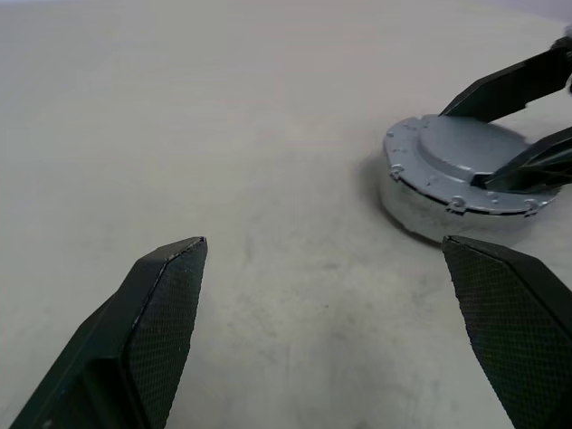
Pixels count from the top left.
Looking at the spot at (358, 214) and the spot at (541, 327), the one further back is the spot at (358, 214).
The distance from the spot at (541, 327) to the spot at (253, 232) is 145 mm.
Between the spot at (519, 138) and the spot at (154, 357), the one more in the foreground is the spot at (154, 357).
